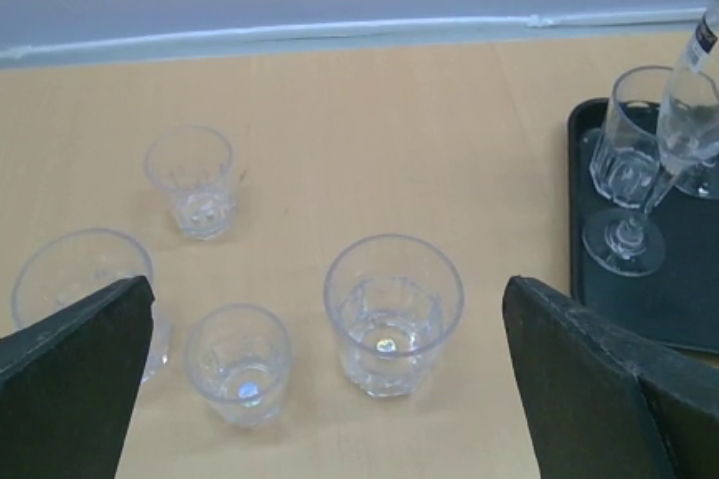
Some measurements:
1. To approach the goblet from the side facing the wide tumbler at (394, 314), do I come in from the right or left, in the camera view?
left
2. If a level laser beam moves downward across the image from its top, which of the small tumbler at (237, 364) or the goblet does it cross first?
the goblet
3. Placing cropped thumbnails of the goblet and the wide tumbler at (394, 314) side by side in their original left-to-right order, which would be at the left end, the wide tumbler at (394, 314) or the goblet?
the wide tumbler
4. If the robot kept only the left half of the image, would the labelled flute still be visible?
no
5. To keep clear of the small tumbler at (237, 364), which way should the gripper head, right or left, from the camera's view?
right
